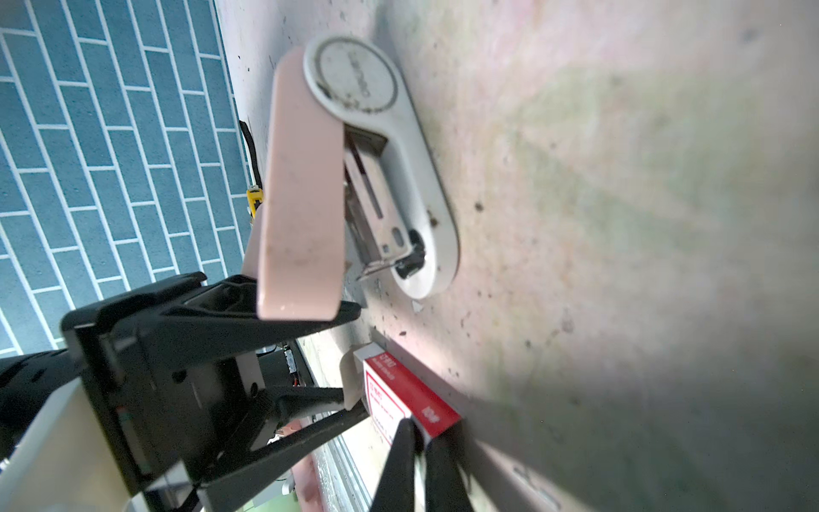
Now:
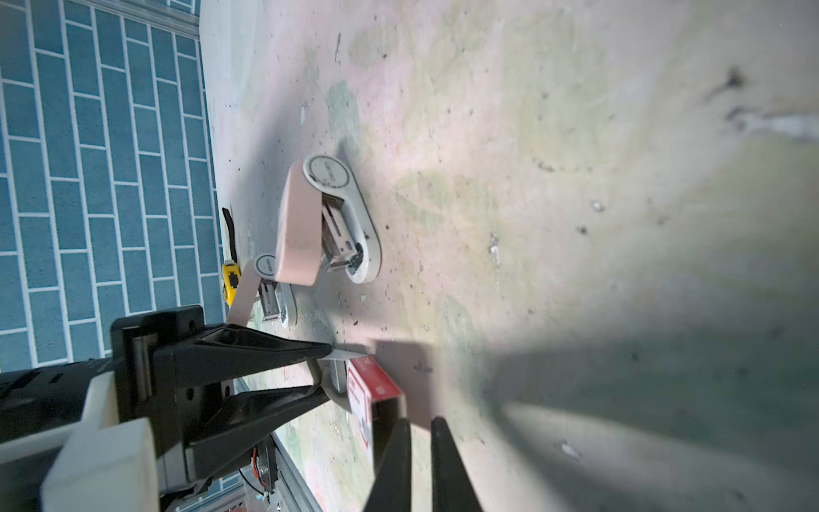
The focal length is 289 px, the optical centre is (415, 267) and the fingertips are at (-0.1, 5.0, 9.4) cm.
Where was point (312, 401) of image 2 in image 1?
[347, 421]
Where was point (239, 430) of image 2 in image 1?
[258, 465]
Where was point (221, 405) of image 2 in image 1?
[246, 408]
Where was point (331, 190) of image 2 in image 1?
[362, 117]
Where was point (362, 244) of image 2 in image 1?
[424, 235]
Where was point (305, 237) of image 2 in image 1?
[310, 235]
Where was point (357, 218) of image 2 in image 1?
[414, 180]
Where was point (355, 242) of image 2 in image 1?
[409, 230]
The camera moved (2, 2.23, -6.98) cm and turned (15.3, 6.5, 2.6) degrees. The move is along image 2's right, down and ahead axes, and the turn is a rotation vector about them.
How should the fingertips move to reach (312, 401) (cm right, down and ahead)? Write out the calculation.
Same point in image 1: (347, 421)
Lens distortion: small
Without the rotation = (347, 421) rotated by (-15.3, -6.5, -2.6) degrees = (303, 554)
Shift in y = 554 - 401 = 153 px
Pixels from centre = 554 - 267 = 287 px
Depth = (focal length * move down - pixels from centre * move ahead) / shift = (289 * 2.23 - 287 * (-6.98)) / 153 = (644.47 - (-2003.26)) / 153 = 2647.73 / 153 = 17.3 cm
Right of the camera: about -6.2 cm
Down from the camera: about 7.5 cm
From the fingertips = (right, down, depth) - fingertips = (-6.2, 7.5, 17.3) - (-0.1, 5.0, 9.4) = (-6.1, 2.5, 7.9) cm
Between the fingers? no
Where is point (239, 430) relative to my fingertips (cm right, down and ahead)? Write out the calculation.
Same point in image 1: (258, 465)
Lens distortion: small
Without the rotation = (258, 465) rotated by (-15.3, -6.5, -2.6) degrees = (171, 647)
Shift in y = 647 - 430 = 217 px
Pixels from centre = 647 - 267 = 380 px
Depth = (focal length * move down - pixels from centre * move ahead) / shift = (289 * 2.23 - 380 * (-6.98)) / 217 = (644.47 - (-2652.4)) / 217 = 3296.87 / 217 = 15.2 cm
Right of the camera: about -9.3 cm
Down from the camera: about 8.0 cm
From the fingertips = (right, down, depth) - fingertips = (-9.3, 8.0, 15.2) - (-0.1, 5.0, 9.4) = (-9.2, 3.0, 5.8) cm
Between the fingers? no
